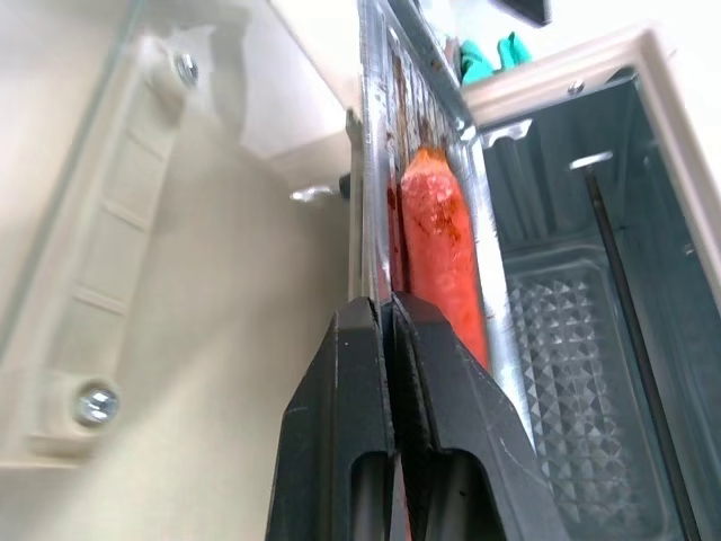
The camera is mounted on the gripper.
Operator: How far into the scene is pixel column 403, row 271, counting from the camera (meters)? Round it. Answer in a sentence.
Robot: Pixel column 403, row 271 appears at a camera distance of 0.11 m.
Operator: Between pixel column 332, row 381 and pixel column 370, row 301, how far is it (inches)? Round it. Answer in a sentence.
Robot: The direct distance between pixel column 370, row 301 and pixel column 332, row 381 works out to 1 in.
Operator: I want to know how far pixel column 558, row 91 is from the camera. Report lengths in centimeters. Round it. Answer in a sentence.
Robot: The z-distance from the camera to pixel column 558, row 91 is 23 cm.
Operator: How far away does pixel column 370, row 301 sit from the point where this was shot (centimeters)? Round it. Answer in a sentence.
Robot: The distance between the lens and pixel column 370, row 301 is 9 cm.
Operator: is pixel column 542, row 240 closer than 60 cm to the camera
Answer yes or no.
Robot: yes
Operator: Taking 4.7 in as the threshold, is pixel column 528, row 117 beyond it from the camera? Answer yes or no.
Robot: yes
